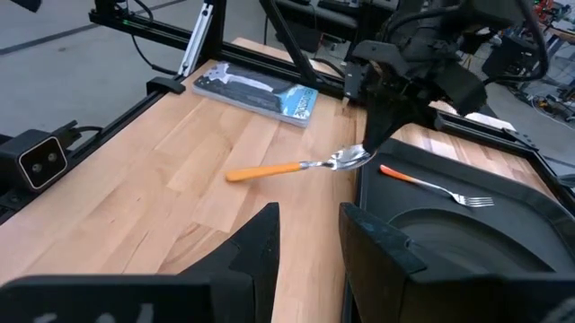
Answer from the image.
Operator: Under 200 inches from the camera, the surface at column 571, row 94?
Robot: Yes.
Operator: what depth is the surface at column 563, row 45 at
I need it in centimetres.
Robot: 356.7 centimetres.
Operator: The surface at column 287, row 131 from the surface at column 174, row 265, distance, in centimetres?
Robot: 28.5 centimetres.
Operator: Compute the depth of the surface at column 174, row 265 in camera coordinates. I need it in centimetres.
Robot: 27.6 centimetres.
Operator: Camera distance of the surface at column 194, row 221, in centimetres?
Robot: 31.8 centimetres.
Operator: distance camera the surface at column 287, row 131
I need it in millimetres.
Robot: 492 millimetres.
